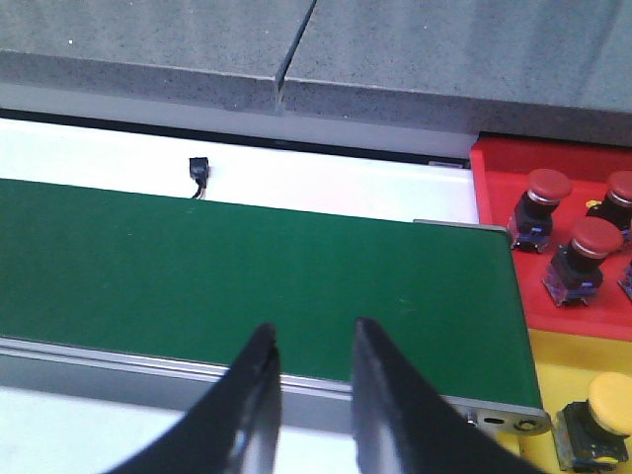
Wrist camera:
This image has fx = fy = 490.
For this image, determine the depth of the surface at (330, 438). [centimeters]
~34.5cm
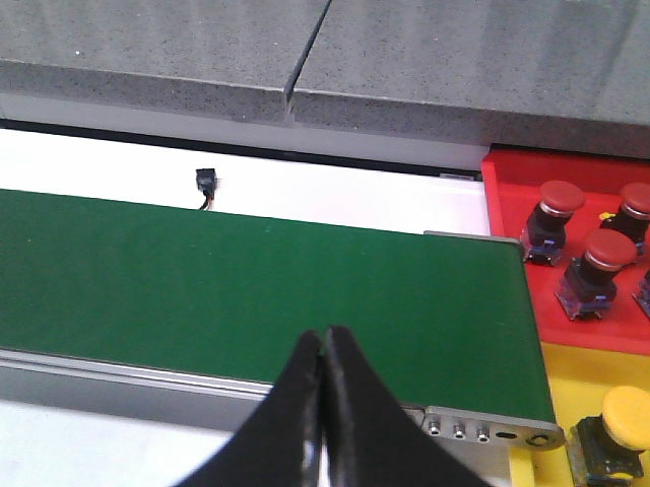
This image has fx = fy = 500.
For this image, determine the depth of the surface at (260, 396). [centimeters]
~31.1cm
